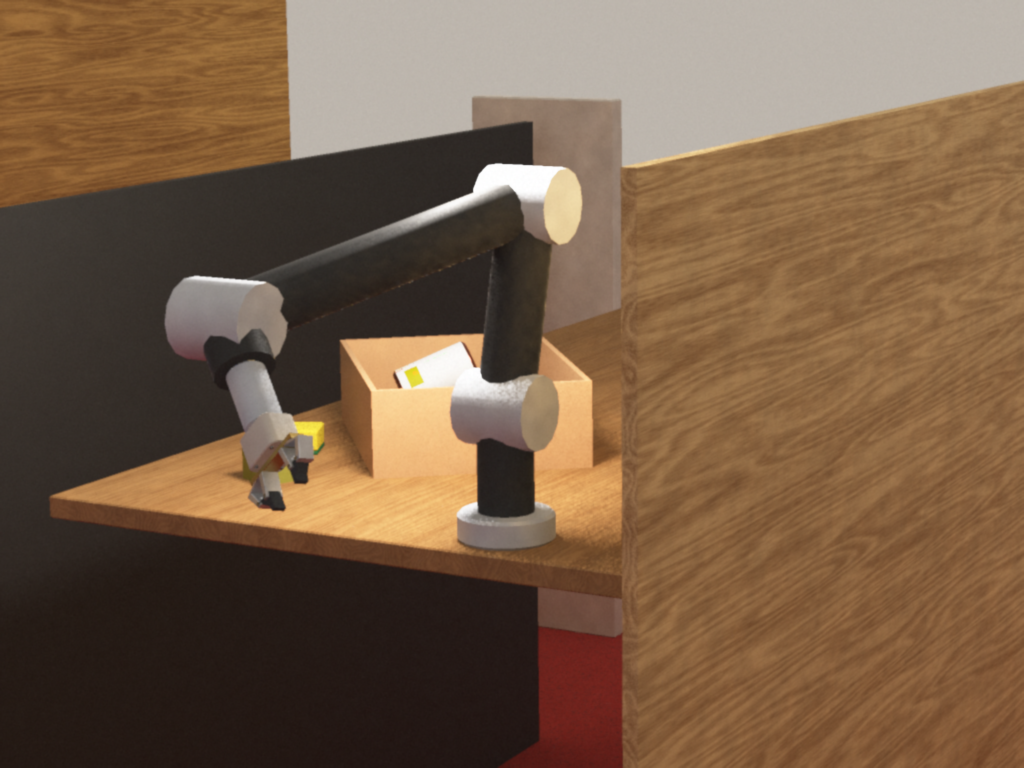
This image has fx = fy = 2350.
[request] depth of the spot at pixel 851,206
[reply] 10.3 feet
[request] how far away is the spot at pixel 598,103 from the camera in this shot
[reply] 17.4 feet
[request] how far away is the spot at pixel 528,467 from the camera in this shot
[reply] 9.2 feet
